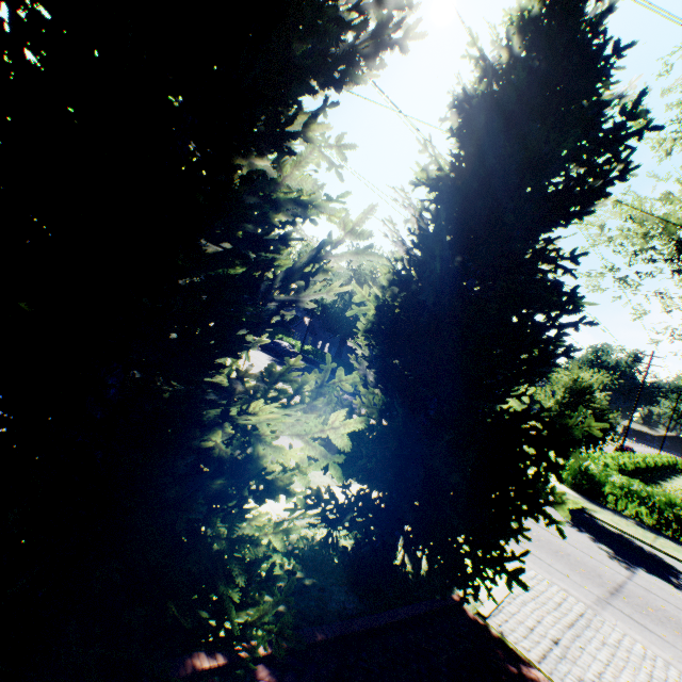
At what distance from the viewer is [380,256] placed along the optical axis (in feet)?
10.7

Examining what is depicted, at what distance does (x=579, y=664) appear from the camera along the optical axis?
6020mm

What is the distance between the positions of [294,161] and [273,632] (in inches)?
146

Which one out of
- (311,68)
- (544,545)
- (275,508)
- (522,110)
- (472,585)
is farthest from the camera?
(544,545)

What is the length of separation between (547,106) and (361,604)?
9232mm

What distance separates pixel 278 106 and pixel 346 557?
7.28 metres

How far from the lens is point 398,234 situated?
757 centimetres

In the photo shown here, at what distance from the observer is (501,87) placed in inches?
252

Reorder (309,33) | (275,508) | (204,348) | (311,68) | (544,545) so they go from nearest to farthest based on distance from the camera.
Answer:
(309,33) < (311,68) < (204,348) < (275,508) < (544,545)

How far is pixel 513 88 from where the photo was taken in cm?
585

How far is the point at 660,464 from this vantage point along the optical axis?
131 feet

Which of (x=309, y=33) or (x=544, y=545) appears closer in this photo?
(x=309, y=33)

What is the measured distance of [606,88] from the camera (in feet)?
19.8

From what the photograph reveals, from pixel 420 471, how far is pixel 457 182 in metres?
5.15

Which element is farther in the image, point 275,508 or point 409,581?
point 275,508

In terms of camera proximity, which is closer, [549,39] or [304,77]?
[304,77]

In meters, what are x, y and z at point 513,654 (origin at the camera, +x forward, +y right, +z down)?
(5.77, 2.91, 5.31)

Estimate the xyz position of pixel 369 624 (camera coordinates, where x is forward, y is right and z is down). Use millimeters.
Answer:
(4766, 395, 3969)

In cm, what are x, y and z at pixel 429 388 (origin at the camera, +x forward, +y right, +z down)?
(625, 163, 87)

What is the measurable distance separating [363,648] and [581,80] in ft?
30.7

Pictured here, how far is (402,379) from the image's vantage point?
6480 mm

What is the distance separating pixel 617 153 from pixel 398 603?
26.8 feet

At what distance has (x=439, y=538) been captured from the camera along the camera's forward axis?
15.4 ft
